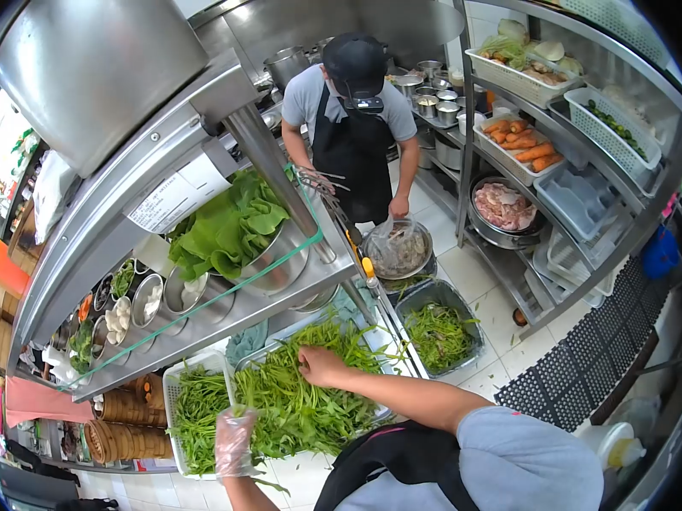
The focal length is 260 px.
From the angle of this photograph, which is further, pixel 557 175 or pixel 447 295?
pixel 447 295

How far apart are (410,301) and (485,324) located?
0.605m

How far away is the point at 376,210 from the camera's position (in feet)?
4.859

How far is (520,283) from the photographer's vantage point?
1181 millimetres

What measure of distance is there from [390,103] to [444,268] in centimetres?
117.0

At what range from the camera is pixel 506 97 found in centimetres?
74.7

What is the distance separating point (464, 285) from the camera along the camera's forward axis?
153.3 centimetres

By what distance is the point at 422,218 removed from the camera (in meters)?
1.832

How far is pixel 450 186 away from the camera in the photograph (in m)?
1.634

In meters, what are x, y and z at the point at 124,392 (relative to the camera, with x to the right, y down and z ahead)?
(-0.794, 0.504, 0.617)

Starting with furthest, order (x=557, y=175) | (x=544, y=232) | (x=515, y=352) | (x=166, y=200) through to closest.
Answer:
(x=515, y=352)
(x=544, y=232)
(x=557, y=175)
(x=166, y=200)

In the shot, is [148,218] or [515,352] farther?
[515,352]

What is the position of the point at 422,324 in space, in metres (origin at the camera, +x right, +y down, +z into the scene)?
(0.398, 0.331, 1.205)

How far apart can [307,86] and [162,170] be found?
0.773 metres

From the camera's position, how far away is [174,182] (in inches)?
8.24

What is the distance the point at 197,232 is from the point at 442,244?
1701 mm

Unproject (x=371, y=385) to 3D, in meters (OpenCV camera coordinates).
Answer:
(0.060, 0.246, 0.454)

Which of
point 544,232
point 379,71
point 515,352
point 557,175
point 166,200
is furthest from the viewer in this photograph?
point 515,352

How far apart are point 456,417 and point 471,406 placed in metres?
0.032

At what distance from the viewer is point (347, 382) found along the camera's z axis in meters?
0.474

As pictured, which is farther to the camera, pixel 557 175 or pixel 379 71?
pixel 557 175

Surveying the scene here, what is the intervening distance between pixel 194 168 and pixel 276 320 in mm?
737

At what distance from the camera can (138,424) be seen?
0.620m
